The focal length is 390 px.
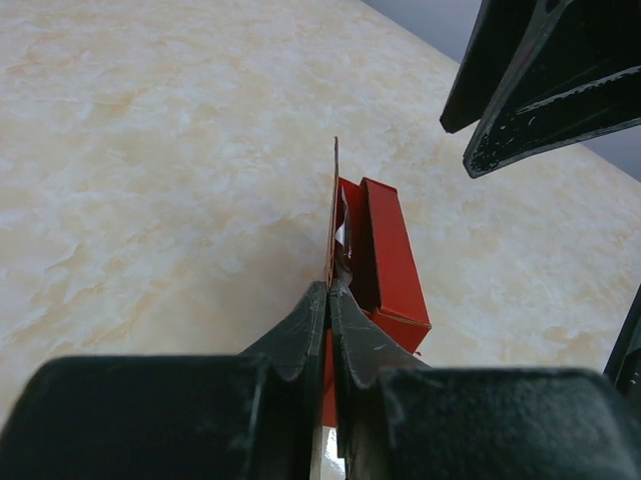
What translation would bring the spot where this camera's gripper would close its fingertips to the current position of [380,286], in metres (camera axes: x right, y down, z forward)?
(0.022, 0.000, 0.016)

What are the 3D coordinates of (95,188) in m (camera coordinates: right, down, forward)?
(-0.172, -0.039, 0.291)

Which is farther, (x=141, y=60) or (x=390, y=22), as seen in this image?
(x=390, y=22)

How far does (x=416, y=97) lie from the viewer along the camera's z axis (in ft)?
1.75

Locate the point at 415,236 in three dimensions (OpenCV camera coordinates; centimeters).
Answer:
(8.1, -0.4, 35.2)

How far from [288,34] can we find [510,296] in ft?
1.49

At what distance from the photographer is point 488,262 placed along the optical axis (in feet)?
1.17

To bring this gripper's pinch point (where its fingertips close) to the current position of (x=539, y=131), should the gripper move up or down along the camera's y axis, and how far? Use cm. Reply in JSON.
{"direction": "up", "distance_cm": 7.0}

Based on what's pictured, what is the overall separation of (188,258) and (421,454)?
0.27 m

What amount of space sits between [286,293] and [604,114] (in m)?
0.21

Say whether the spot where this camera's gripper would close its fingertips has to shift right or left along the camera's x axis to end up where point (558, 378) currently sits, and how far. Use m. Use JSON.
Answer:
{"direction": "right", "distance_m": 0.019}

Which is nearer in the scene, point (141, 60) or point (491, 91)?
point (491, 91)

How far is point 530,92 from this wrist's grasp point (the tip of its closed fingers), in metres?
0.12

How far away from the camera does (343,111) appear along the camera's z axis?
1.499 ft

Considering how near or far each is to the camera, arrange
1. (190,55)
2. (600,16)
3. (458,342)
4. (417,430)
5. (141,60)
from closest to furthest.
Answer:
(417,430)
(600,16)
(458,342)
(141,60)
(190,55)

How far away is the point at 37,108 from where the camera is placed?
327mm

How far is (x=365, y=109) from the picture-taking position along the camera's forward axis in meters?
0.47

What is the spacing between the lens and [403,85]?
0.55 m

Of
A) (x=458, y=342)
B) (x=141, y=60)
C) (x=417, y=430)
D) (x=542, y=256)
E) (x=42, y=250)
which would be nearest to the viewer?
(x=417, y=430)

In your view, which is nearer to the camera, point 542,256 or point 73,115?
point 73,115

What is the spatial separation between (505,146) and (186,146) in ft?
0.88

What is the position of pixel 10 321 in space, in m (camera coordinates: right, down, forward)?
(-0.177, 0.045, 0.217)

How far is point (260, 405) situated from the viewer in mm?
39

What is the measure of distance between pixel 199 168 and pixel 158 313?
5.53 inches

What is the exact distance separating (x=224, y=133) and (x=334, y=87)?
180 mm

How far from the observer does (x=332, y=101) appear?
1.522 feet

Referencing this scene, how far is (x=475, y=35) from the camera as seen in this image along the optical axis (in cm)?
21.1
